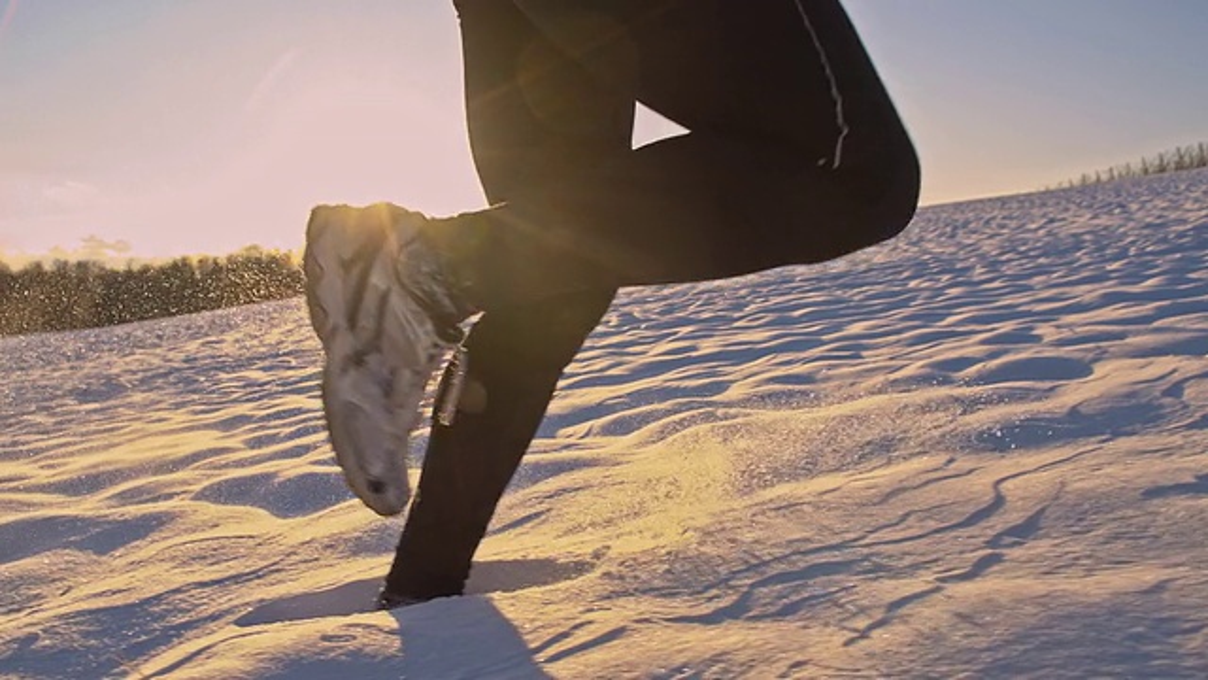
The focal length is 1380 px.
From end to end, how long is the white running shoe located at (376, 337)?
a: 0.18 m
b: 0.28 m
b

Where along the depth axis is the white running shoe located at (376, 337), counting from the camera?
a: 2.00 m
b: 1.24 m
b

